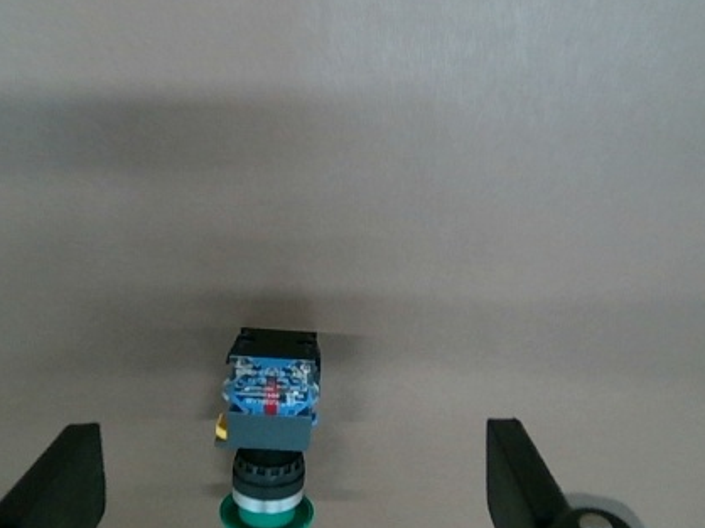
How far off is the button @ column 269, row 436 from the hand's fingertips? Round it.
3 inches
